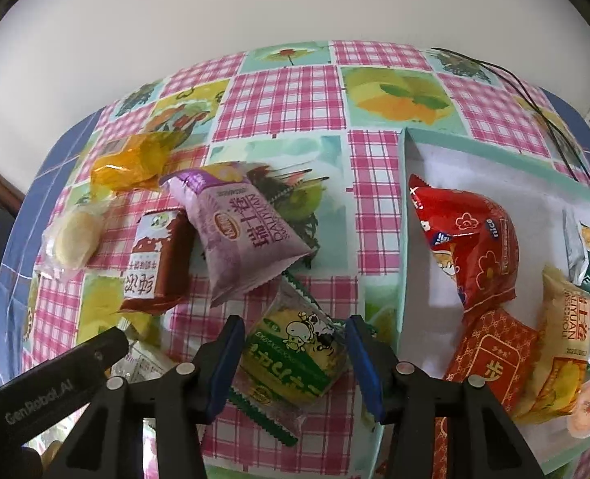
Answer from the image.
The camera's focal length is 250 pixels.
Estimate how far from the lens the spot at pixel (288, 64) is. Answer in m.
The spot at pixel (288, 64) sits about 0.253 m away.
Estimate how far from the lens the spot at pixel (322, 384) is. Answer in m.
The spot at pixel (322, 384) sits about 0.105 m away.
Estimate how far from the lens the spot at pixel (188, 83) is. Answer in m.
The spot at pixel (188, 83) sits about 0.275 m away.
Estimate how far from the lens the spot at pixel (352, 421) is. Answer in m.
The spot at pixel (352, 421) sits about 0.108 m away.
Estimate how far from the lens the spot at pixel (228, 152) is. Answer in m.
The spot at pixel (228, 152) sits about 0.204 m away.
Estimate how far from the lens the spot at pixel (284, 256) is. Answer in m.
The spot at pixel (284, 256) sits about 0.135 m away.
